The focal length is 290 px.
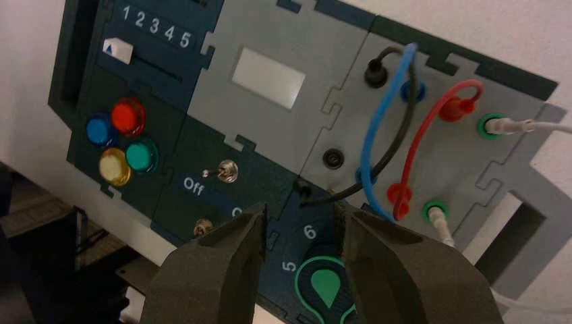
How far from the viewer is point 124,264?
0.54 meters

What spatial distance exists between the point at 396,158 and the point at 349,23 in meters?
0.09

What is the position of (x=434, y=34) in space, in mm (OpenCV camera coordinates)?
(86, -72, 163)

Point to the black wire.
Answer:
(386, 158)

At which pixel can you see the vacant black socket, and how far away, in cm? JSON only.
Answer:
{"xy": [333, 158], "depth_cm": 18.8}

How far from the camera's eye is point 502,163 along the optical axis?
15.9 centimetres

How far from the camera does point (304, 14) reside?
0.18m

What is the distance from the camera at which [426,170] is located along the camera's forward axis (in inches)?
6.79

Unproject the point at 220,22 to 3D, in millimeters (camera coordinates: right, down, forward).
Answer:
(-45, -97, 201)

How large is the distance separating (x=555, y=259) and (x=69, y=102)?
394mm

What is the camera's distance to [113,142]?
0.815ft

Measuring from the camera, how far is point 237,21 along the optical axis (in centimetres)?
19.7

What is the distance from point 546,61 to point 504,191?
0.07 m

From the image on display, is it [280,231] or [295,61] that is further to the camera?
[280,231]

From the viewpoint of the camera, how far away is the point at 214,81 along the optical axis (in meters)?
0.21

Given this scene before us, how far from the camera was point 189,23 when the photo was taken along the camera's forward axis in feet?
0.69

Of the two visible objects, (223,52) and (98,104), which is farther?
(98,104)

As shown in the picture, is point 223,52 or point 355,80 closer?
point 355,80

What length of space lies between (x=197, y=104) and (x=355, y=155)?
0.404 feet
